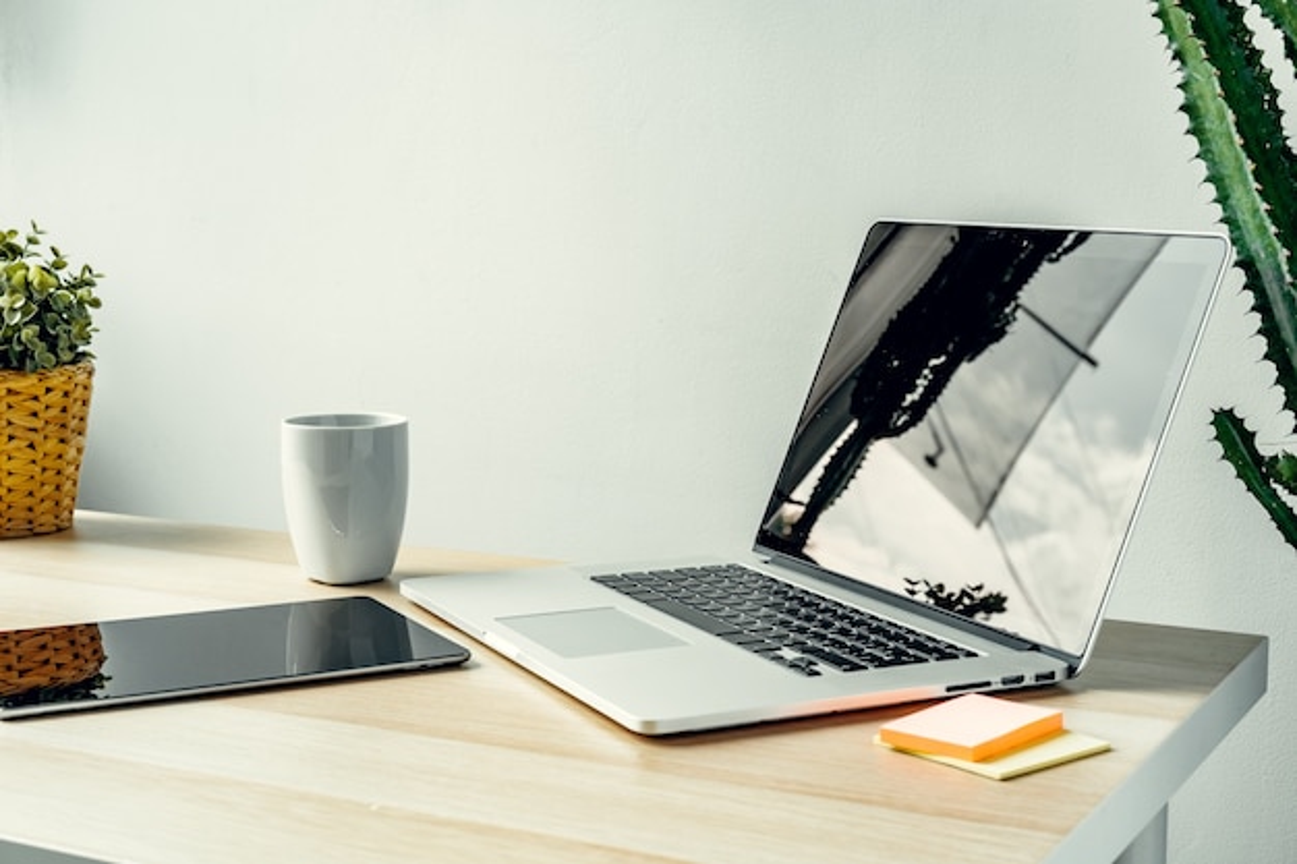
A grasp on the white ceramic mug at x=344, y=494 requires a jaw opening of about 0.2 feet.
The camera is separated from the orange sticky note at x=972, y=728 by 3.7 feet.
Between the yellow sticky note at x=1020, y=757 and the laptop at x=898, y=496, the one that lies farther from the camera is the laptop.
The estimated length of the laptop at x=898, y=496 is 1.3 feet.
